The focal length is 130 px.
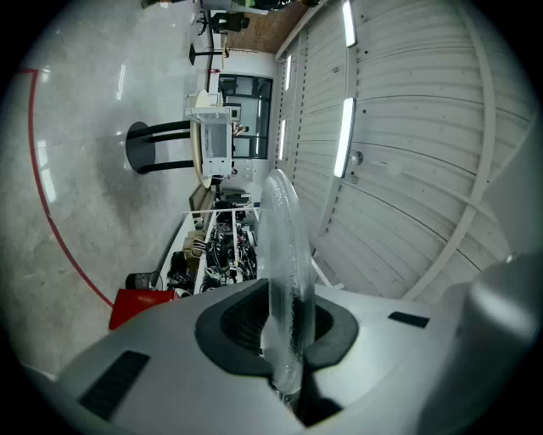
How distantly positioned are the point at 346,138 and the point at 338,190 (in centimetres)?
111.1

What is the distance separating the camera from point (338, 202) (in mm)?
2552

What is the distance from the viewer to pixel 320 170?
9.917 ft

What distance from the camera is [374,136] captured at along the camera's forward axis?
1.528m

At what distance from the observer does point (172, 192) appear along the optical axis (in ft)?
6.751

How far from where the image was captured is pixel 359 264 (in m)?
2.093

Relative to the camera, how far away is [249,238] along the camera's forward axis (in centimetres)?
215.5

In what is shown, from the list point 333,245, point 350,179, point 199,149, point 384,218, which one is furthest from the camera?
point 333,245

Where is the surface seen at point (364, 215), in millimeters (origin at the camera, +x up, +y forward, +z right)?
(36, 1977, 1645)

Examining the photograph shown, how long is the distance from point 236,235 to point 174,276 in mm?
1059

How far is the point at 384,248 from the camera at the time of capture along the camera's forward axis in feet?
5.292

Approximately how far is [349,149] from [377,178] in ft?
2.111

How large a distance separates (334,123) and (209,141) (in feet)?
8.842

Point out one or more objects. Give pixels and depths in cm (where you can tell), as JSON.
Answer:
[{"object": "white microwave", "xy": [210, 140], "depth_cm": 100.5}, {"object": "round table", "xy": [198, 151], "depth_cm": 96.1}, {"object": "turntable plate", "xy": [287, 279]}]

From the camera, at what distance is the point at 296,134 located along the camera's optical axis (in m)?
3.777

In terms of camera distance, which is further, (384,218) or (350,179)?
(350,179)

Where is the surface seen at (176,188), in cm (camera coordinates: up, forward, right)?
(59.4, 224.5, -190.5)

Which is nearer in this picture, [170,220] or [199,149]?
[199,149]
